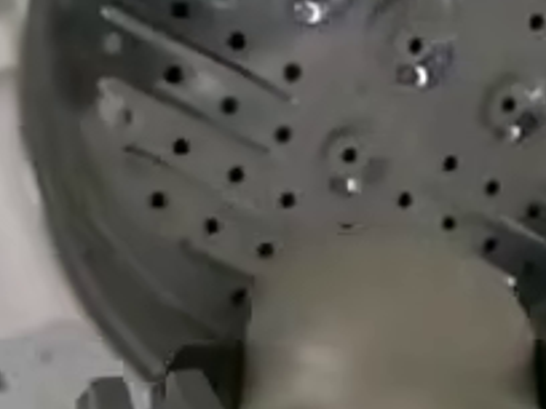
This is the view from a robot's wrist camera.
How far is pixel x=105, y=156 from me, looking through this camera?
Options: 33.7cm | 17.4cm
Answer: 33.7cm
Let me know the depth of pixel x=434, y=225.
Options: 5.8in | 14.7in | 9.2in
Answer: 14.7in
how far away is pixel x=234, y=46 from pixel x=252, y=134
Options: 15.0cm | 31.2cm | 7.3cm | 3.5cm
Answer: 3.5cm
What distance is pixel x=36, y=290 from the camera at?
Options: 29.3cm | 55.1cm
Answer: 29.3cm
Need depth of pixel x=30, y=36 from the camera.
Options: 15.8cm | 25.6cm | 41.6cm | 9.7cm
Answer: 25.6cm
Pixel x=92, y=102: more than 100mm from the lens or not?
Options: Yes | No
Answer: Yes
